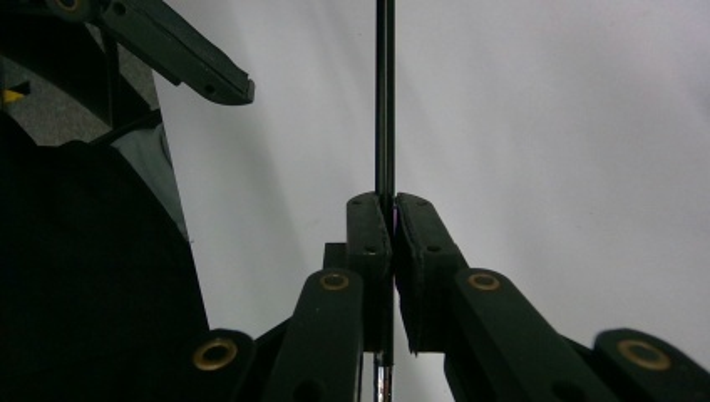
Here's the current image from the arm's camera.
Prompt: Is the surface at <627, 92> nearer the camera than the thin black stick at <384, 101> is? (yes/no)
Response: no

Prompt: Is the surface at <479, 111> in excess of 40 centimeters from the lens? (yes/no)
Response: no

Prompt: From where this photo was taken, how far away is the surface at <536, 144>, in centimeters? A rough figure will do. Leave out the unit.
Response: 19

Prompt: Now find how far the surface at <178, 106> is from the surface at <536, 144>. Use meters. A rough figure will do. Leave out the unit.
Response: 0.21

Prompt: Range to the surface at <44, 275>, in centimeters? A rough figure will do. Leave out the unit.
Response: 23

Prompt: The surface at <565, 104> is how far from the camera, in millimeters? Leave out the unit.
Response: 194

